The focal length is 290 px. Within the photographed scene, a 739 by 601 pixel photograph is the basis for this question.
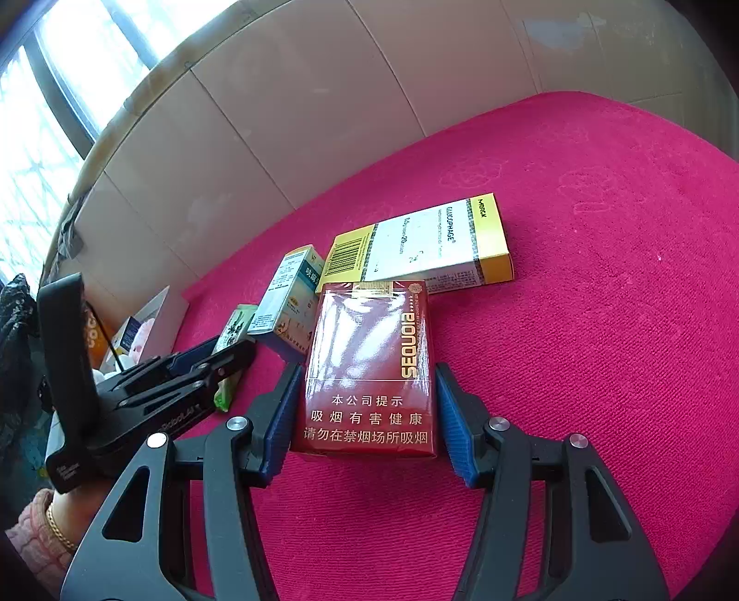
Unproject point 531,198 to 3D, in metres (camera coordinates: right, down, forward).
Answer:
(0.111, -0.071, 0.162)

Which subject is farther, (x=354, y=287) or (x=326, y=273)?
(x=326, y=273)

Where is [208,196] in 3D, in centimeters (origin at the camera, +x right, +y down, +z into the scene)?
(-21.2, -14.1, 31.6)

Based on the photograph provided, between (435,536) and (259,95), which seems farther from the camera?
(259,95)

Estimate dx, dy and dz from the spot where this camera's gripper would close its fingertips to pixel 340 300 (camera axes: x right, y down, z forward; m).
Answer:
(-0.014, -0.037, 0.002)

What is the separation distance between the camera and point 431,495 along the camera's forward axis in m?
0.09

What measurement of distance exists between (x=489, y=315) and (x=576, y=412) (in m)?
0.06

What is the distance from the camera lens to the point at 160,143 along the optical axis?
0.25m

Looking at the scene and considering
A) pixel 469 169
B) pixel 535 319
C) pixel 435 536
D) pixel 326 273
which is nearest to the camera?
pixel 435 536

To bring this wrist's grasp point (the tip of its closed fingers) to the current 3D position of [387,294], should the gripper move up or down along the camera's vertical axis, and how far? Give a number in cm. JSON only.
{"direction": "up", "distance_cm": 4.0}

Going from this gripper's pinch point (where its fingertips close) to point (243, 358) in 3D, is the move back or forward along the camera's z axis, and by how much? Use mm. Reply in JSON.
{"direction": "forward", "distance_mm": 53}

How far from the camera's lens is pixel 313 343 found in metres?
0.12

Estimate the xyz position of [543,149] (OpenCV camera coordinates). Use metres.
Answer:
(0.155, -0.135, 0.189)

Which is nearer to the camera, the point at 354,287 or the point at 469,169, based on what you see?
the point at 354,287

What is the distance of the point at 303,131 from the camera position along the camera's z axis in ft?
0.94

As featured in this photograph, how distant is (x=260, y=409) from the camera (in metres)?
0.08

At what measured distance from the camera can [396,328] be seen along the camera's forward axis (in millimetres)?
118

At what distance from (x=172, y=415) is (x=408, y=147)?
0.36 metres

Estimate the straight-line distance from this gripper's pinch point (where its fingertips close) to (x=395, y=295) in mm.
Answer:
41

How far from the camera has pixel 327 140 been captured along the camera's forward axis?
0.30m

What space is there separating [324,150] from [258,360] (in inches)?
10.02

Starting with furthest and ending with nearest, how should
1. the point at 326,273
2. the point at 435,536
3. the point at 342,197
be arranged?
the point at 342,197
the point at 326,273
the point at 435,536

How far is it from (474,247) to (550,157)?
14.3 centimetres

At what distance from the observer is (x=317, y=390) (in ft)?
0.34

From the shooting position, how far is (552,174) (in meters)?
0.17

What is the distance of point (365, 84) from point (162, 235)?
34.8 cm

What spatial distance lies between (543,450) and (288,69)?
37.7cm
